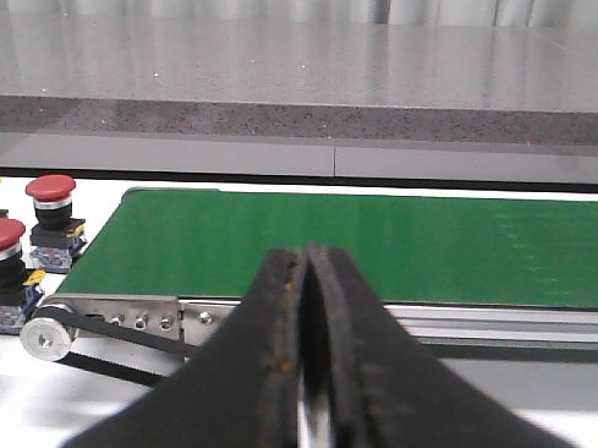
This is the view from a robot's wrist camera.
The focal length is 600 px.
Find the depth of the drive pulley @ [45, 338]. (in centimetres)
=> ~32.9 centimetres.
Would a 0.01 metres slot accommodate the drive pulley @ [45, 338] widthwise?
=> Nope.
